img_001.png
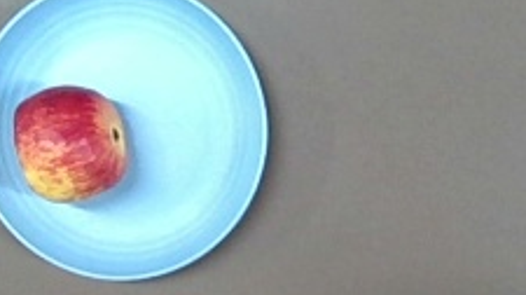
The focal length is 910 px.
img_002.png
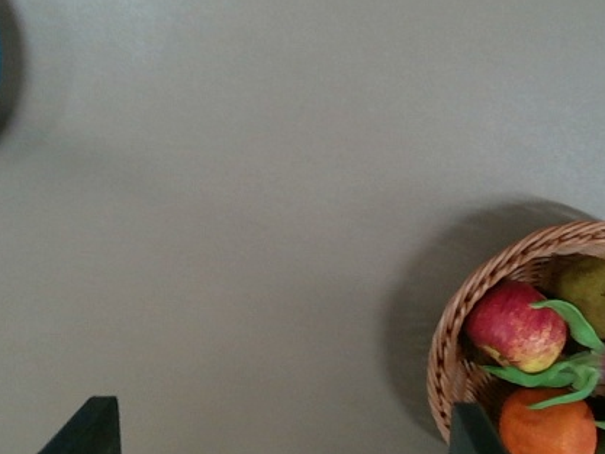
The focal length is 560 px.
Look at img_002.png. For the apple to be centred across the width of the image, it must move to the left.
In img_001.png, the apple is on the left.
